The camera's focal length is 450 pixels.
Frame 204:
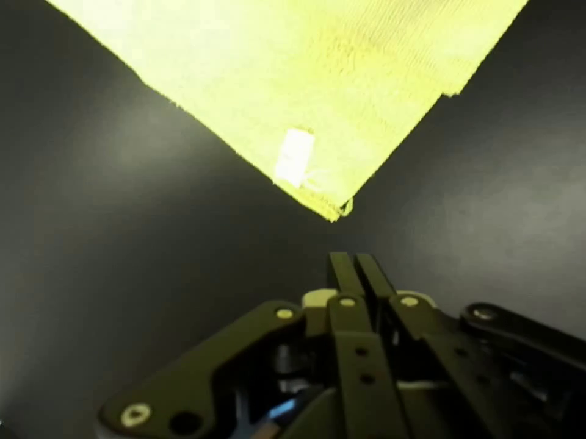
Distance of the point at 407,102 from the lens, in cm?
24.6
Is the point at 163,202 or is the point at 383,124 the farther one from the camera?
point at 163,202
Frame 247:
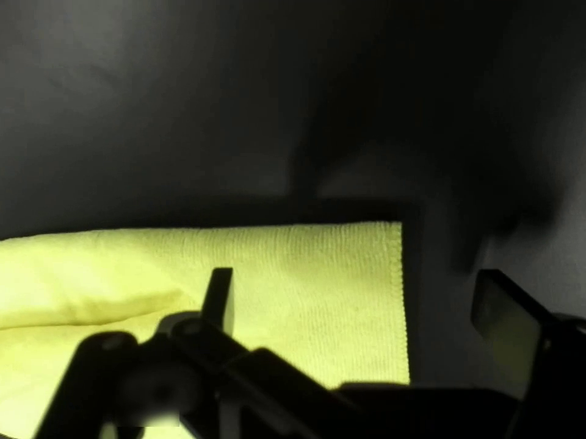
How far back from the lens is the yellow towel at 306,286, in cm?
18.8
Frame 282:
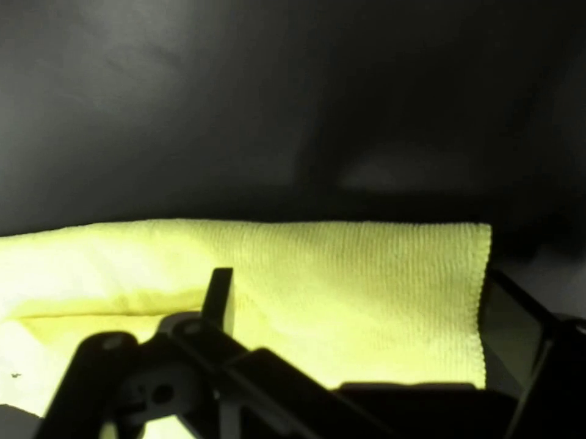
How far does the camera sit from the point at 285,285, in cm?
18.9
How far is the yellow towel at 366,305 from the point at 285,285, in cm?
3.4
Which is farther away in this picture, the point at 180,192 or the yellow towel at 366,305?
point at 180,192
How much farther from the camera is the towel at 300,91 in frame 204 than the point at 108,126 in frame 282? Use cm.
5.9
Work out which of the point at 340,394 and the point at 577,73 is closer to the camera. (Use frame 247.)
point at 340,394
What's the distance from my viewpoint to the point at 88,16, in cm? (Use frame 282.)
18.3
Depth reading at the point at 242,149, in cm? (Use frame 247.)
18.4
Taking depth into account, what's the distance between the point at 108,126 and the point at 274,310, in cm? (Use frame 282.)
11.4
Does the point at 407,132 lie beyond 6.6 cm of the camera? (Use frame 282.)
yes
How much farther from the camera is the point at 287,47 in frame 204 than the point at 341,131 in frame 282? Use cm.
8.6
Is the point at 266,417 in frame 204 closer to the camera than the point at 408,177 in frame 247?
yes
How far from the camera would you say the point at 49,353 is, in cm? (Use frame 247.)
23.9
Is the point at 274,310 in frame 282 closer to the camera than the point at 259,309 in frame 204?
no
